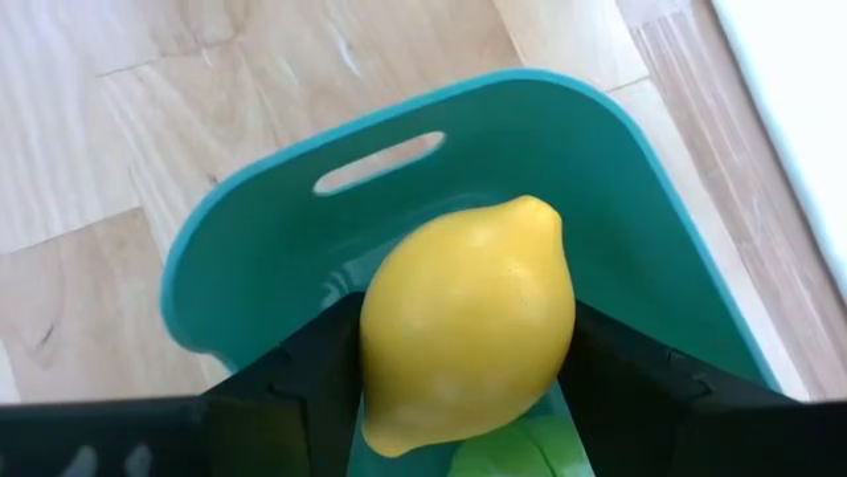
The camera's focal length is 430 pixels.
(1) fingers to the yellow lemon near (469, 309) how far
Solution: I'd put it at 3.3 centimeters.
